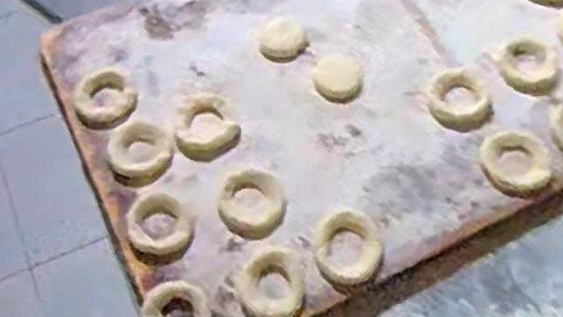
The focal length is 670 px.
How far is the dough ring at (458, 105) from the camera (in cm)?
68.6
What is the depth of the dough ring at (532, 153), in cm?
65.5
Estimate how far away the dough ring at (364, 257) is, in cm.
61.3
